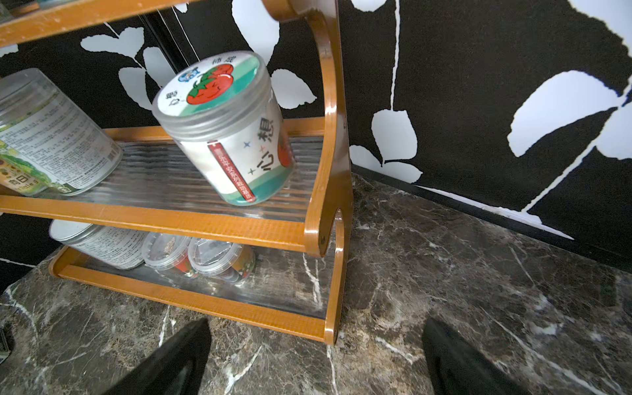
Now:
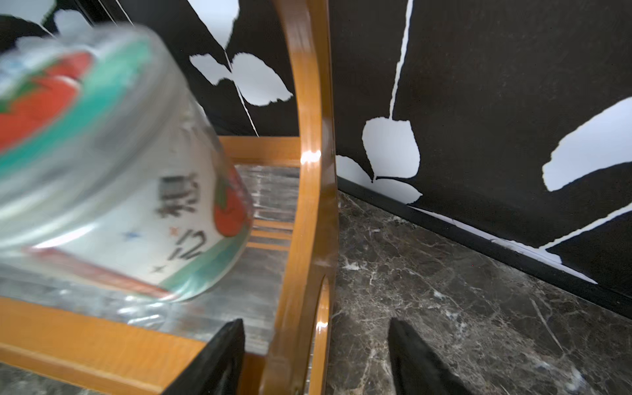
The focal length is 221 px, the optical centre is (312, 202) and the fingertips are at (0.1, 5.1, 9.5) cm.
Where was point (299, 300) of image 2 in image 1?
[323, 189]
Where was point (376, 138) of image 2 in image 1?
[382, 127]
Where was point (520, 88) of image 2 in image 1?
[479, 78]
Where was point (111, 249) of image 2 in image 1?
[237, 150]
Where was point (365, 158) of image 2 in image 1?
[375, 145]
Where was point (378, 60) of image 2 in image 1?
[379, 66]
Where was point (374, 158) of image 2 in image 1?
[382, 144]
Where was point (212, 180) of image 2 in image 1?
[278, 128]
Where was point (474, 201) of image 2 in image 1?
[464, 173]
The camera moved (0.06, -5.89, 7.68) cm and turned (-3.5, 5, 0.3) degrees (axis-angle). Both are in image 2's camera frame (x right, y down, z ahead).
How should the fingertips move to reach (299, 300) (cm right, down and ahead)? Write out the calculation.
Match in image 1: (323, 189)
Lens distortion: small, but non-square pixels can throw off triangulation
Depth by eye ~ 9.0 cm
Right of the camera ~ -0.5 cm
Down from the camera ~ 3.7 cm
From the fingertips = (right, down, depth) - fingertips = (-0.5, 3.7, 9.0) - (0.1, 5.1, 9.5) = (-0.6, -1.4, -0.5) cm
Between the fingers? maybe
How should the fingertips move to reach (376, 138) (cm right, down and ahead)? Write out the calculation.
Match in image 1: (382, 127)
Lens distortion: small, but non-square pixels can throw off triangulation
Depth by eye ~ 27.1 cm
Right of the camera ~ 7.8 cm
Down from the camera ~ -7.3 cm
From the fingertips = (right, down, depth) - fingertips = (7.8, -7.3, 27.1) - (0.1, 5.1, 9.5) = (7.7, -12.4, 17.6) cm
Between the fingers? no
